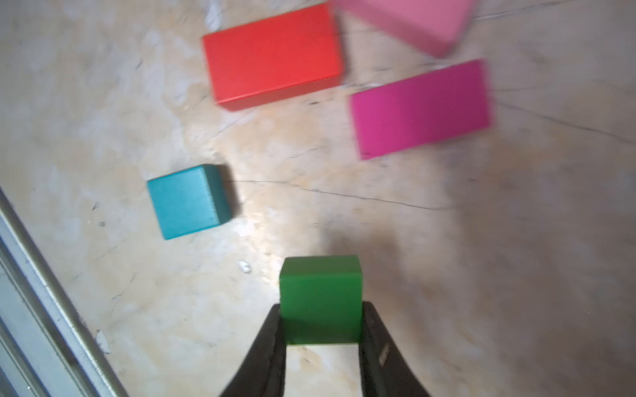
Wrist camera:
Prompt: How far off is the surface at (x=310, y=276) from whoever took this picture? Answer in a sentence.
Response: The surface at (x=310, y=276) sits about 8.3 centimetres away.

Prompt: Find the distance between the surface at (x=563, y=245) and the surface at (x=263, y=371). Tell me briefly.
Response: About 15.8 centimetres.

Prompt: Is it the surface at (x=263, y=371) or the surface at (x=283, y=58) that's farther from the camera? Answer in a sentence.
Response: The surface at (x=283, y=58) is further.

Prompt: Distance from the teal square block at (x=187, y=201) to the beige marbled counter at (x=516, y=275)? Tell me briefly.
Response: roughly 17.6 centimetres

